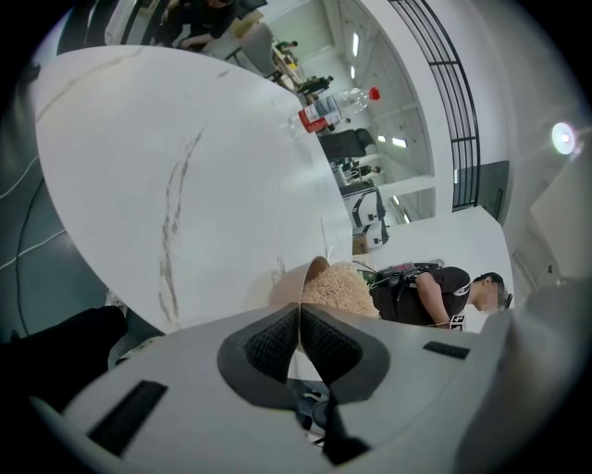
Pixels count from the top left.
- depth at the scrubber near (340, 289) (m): 0.121
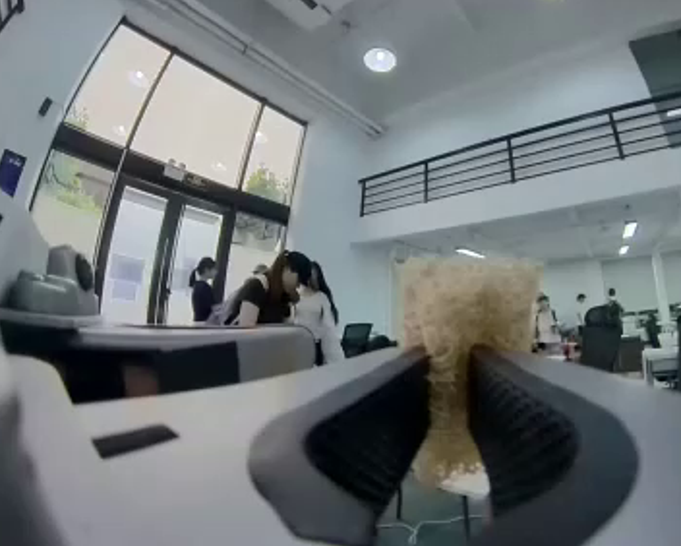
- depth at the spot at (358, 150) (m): 5.390
